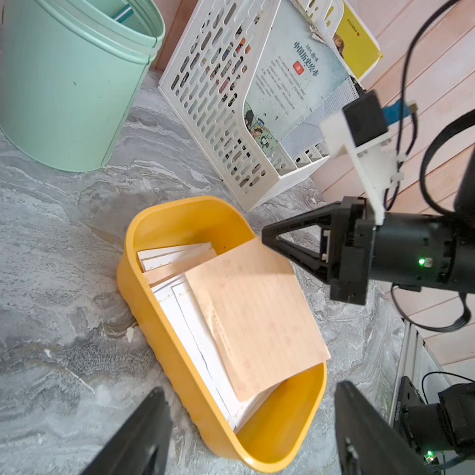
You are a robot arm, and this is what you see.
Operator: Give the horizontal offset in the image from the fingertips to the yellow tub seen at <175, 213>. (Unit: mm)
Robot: Taken left-right from the claw, the yellow tub seen at <175, 213> is located 80 mm to the left.
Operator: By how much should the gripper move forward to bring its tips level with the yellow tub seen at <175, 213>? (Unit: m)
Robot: Ignoring sideways offset, the yellow tub seen at <175, 213> is ahead of the fingertips along the approach axis by 0.195 m.
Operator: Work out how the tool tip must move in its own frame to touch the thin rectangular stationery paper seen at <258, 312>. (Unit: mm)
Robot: Measured from the fingertips in the gripper's own frame, the thin rectangular stationery paper seen at <258, 312> lies 6 mm to the right, 95 mm down and 150 mm forward.
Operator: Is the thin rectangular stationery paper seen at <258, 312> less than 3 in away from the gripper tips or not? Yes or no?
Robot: No.
